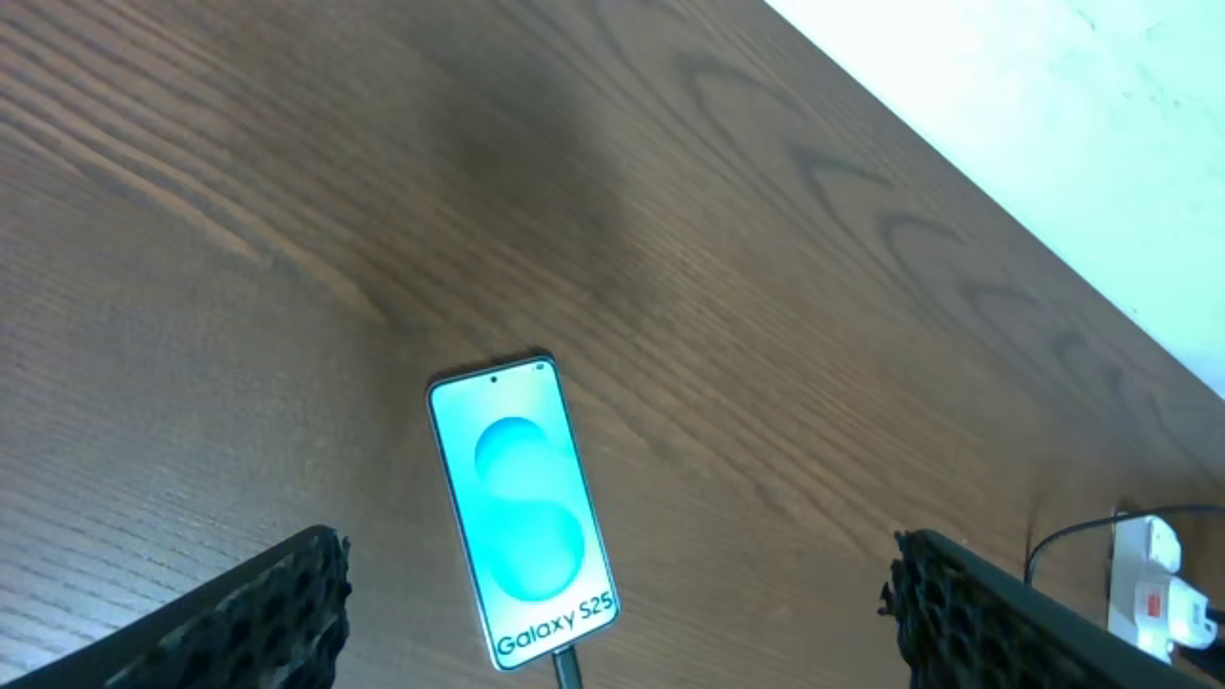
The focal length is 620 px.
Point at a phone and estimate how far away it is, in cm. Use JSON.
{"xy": [521, 498], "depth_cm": 31.6}
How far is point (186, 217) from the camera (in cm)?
27.5
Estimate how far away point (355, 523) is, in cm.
28.7
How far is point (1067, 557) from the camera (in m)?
0.534
